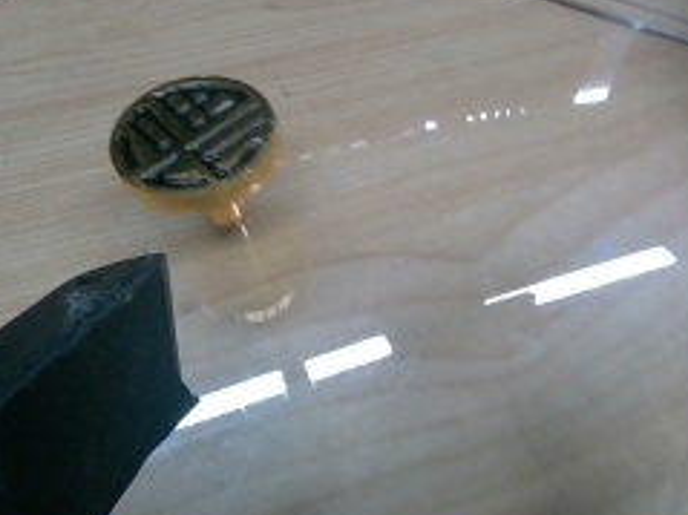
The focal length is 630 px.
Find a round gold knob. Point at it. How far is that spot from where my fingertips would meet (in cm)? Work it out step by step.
Where the fingertips would meet: at (473, 301), depth ~ 11.4 cm
Round gold knob: at (194, 136), depth ~ 12.4 cm
Ahead = object depth - fingertip depth = 12.4 - 11.4 = 1.0 cm
Right of the fingertips ~ -5.4 cm
Down from the fingertips ~ -3.2 cm
Distance = sqrt(ahead**2 + right**2 + down**2) = sqrt(1.0**2 + (-5.4)**2 + (-3.2)**2) = 6.4 cm
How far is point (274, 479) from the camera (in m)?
0.121
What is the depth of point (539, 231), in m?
0.153
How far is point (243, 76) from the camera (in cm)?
18.2
